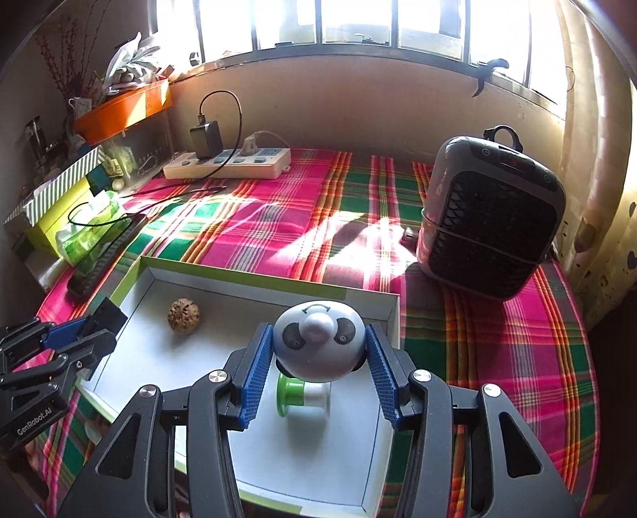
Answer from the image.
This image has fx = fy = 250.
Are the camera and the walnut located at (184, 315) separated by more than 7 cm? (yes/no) yes
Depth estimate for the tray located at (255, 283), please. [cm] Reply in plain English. About 18.4 cm from the camera.
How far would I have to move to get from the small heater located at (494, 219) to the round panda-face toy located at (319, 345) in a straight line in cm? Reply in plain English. Looks like 14.7 cm.
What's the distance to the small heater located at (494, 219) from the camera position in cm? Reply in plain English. 13.9 cm.
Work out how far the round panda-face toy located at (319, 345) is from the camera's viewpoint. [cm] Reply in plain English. The camera is 10.4 cm from the round panda-face toy located at (319, 345).
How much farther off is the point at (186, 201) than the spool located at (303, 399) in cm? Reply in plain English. 20.3 cm behind.
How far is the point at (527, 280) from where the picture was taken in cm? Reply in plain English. It's 15.1 cm away.
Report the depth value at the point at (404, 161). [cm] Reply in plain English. The depth is 40.0 cm.
